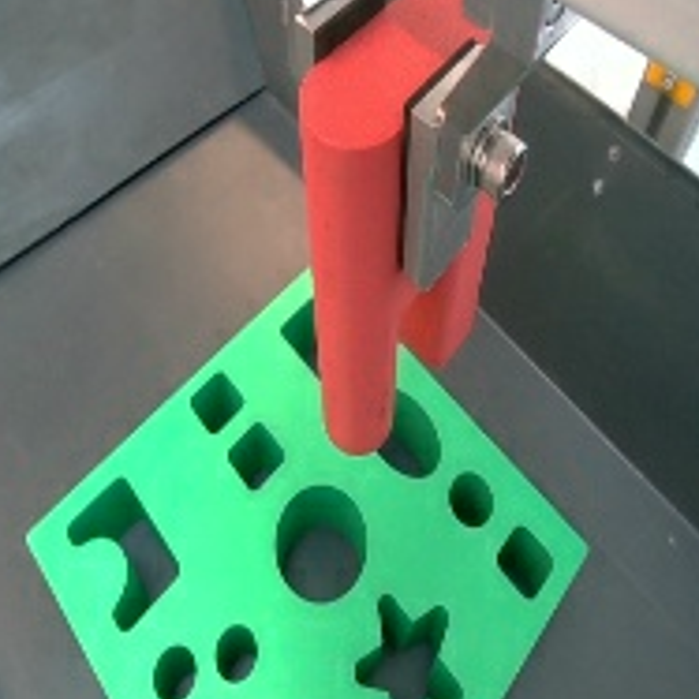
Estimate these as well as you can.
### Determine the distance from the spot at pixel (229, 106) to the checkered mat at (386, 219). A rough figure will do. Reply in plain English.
I can't spot any checkered mat.

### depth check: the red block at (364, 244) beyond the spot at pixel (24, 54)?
no

